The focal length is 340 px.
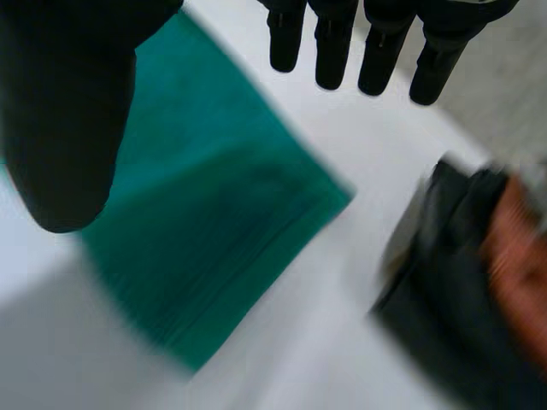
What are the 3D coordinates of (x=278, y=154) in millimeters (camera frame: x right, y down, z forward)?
(7, -41, 289)

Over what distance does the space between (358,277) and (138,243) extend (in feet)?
0.525

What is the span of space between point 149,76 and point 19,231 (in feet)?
0.524

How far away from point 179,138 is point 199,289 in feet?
0.375

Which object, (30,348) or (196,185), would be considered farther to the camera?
(196,185)

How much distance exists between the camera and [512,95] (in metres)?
0.535

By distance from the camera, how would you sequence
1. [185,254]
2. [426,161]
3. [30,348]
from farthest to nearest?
[426,161]
[185,254]
[30,348]

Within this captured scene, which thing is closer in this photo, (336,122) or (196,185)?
(196,185)

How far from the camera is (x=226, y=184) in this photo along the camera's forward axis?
0.792ft

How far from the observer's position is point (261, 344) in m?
0.187

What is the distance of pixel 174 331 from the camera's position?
0.169 m

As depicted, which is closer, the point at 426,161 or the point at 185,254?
the point at 185,254

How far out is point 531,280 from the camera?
7.40 inches

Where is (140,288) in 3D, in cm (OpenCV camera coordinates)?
(-6.7, 4.4, 17.3)

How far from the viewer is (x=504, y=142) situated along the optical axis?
0.571 meters

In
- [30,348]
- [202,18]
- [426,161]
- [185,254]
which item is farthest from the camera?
[426,161]

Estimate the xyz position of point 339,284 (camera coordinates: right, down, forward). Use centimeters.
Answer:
(5.0, 5.9, 24.1)

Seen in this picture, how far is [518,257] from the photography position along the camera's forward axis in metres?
0.196

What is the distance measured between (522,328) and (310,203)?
0.156 meters

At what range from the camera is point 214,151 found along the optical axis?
252 mm

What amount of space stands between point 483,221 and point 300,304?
0.162 meters

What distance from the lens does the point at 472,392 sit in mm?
205

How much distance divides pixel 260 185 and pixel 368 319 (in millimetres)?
125
